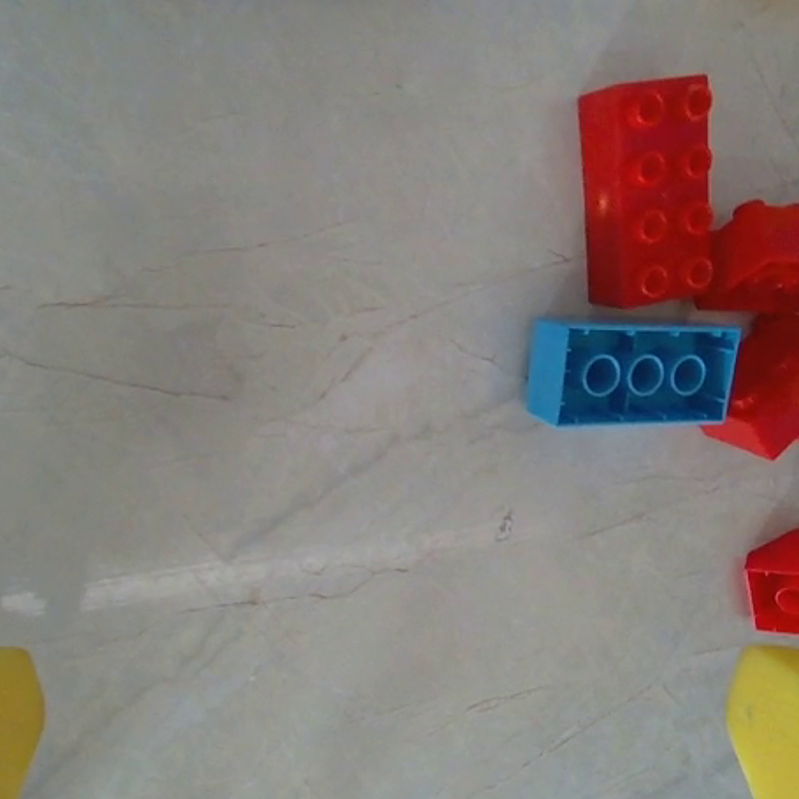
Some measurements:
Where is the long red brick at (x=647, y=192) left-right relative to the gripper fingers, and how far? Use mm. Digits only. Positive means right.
78
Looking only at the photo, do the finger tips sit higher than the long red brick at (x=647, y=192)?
no
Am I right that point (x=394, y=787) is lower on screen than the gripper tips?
yes
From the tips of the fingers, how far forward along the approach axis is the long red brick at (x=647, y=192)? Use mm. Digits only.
141
